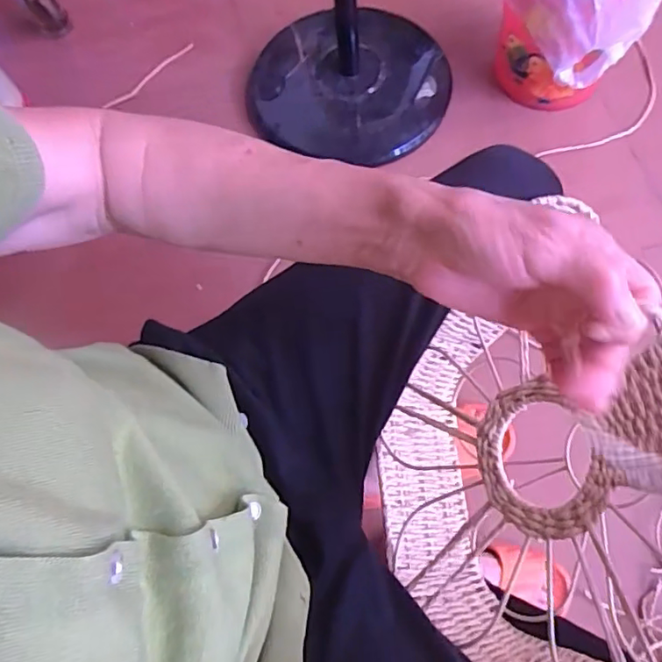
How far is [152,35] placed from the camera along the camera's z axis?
3.731 ft

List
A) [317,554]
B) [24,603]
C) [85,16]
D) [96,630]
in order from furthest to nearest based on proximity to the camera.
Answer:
[85,16], [317,554], [96,630], [24,603]

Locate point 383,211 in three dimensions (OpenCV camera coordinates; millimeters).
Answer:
(28, -62, 287)

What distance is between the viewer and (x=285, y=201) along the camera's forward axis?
313mm

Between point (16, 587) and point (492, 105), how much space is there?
3.458ft

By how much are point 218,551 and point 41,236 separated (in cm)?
20.8

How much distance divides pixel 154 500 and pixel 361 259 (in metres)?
0.177

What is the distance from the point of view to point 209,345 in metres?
0.450

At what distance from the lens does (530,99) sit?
3.197 feet

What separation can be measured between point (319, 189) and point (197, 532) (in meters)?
0.199

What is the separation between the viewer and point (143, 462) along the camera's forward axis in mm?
331

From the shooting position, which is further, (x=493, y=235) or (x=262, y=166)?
(x=262, y=166)

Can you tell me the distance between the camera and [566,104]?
965mm

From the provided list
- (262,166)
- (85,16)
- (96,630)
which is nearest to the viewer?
(96,630)

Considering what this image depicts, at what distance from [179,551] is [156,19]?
116.0 centimetres

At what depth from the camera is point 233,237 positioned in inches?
13.21

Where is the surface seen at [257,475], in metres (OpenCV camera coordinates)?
(-0.049, 0.099, 0.392)

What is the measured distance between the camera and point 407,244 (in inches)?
11.26

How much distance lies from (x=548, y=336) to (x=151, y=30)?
113.0 cm

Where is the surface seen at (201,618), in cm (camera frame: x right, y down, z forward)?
(-6.8, 15.4, 30.9)

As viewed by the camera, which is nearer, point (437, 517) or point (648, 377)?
point (648, 377)

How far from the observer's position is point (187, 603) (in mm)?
308

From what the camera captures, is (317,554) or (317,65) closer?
(317,554)
